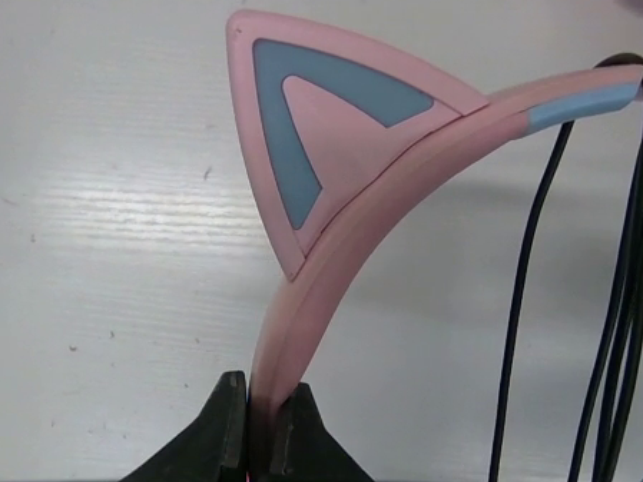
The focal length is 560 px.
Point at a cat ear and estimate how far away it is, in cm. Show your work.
Location: (331, 103)
Edge pixels: (232, 16), (377, 176)
Size in pixels = sqrt((377 - 232)**2 + (176 - 16)**2) = 216 px
Actual size ~ 4.2 cm
Depth = focal length * actual size / size in pixels = 560 * 4.2 / 216 = 10.9 cm
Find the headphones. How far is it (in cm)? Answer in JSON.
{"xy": [354, 128], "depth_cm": 11.4}
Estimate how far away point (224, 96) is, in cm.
31.7
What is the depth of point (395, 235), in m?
0.329
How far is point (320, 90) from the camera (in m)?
0.112
